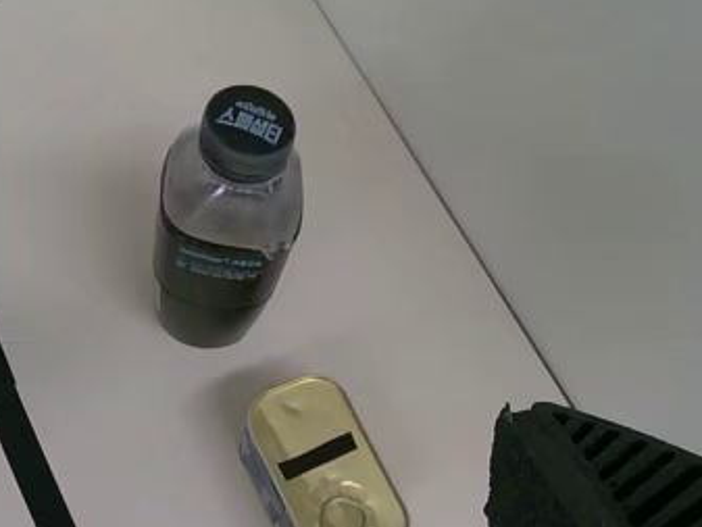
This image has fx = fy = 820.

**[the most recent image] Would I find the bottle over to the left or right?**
left

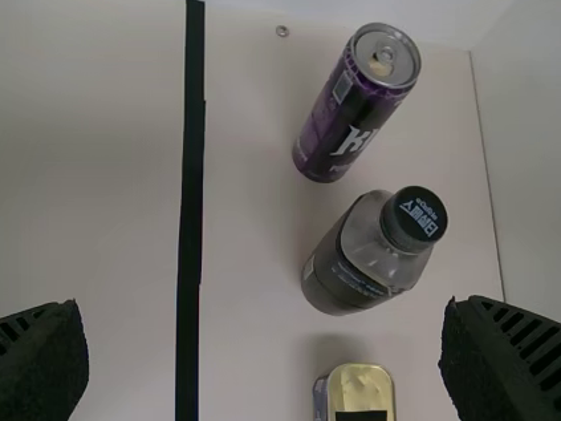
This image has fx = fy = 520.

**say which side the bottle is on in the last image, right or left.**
right

